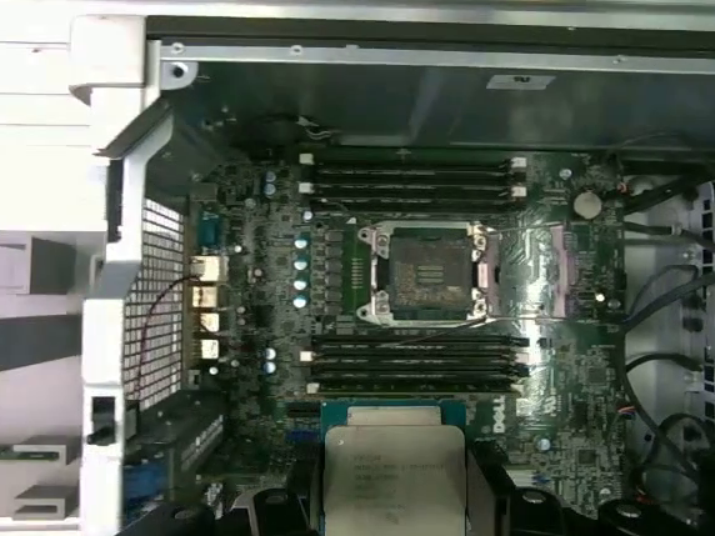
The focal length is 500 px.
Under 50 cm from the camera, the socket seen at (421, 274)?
yes
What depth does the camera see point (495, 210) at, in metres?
It's about 0.35 m away.
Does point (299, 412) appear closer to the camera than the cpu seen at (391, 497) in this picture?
no
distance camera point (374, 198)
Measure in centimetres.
Point (374, 198) sits about 36 cm away.
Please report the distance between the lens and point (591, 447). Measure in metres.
About 0.35 m.
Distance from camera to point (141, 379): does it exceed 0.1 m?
yes
